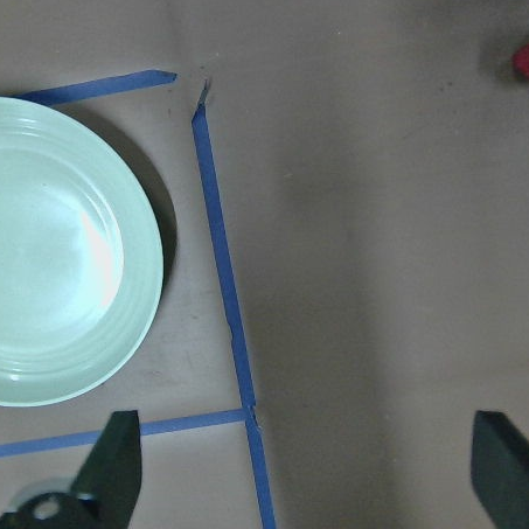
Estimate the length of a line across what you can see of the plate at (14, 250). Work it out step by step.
Actual span ≈ 19.9 cm
Edges: (18, 99), (18, 406)
Apparent span = 406 - 99 = 307 px
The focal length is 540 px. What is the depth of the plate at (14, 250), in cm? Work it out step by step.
Depth = focal length · actual span / apparent span = 540 · 19.9 / 307 = 35.0 cm
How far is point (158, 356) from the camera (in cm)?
37.7
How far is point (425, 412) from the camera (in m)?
0.387
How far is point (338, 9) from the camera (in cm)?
33.2
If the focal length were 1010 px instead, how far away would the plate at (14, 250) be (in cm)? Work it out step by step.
Depth = focal length · actual span / apparent span = 1010 · 19.9 / 307 = 65.5 cm
